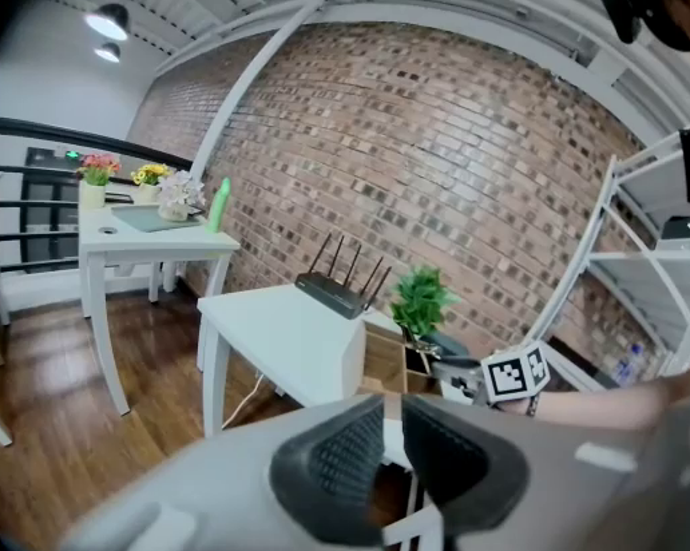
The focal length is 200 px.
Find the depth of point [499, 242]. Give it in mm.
667
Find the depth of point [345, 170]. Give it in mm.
918
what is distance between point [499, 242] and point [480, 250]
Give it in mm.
87
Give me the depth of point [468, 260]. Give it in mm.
721
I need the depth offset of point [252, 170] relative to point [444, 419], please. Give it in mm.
1087
